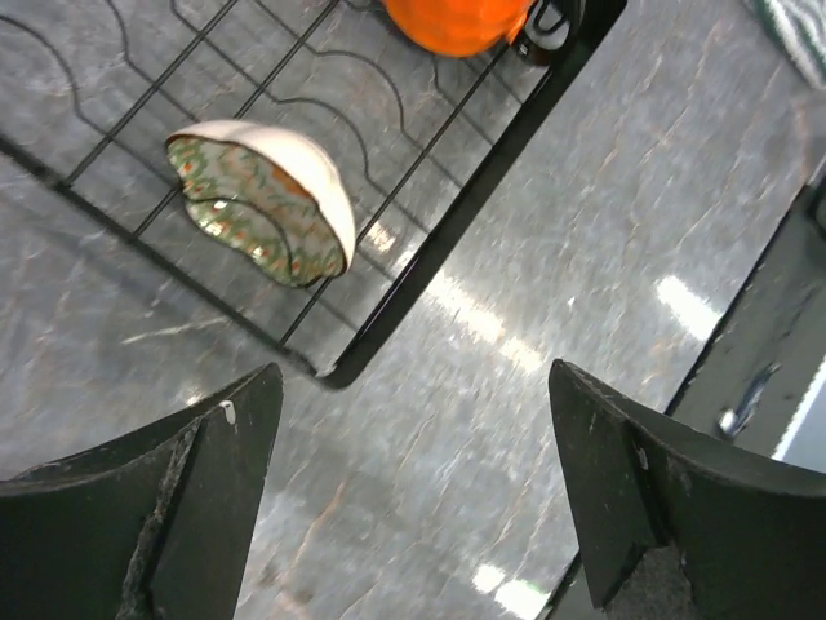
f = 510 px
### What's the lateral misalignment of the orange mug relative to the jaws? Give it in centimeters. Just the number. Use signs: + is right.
+1.7

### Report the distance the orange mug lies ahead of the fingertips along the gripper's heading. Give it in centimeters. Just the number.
20.8

